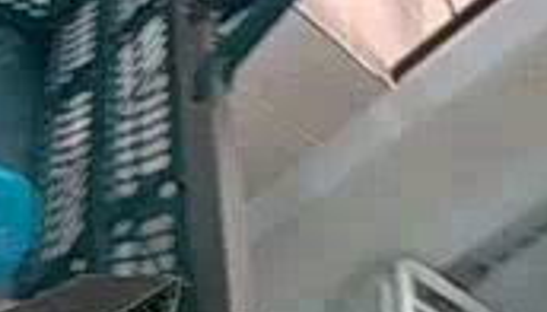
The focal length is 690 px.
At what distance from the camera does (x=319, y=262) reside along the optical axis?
0.353 m

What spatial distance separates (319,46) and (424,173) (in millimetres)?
860

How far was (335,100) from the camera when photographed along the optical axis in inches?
47.66

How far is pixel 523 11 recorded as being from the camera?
0.278 metres

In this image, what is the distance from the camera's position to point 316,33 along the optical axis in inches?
44.88

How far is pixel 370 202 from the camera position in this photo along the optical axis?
12.89 inches

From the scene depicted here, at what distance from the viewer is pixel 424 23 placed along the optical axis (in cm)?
165.8

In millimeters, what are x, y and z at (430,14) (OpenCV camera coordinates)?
(410, -369, 1753)

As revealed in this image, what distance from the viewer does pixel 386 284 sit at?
322 millimetres

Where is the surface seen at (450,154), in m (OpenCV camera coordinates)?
(0.079, 0.000, 0.306)

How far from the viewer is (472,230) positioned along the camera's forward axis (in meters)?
0.333

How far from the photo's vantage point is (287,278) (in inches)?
14.23

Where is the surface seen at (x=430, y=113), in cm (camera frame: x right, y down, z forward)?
(6.9, -1.8, 29.6)

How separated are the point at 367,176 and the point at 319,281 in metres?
0.070
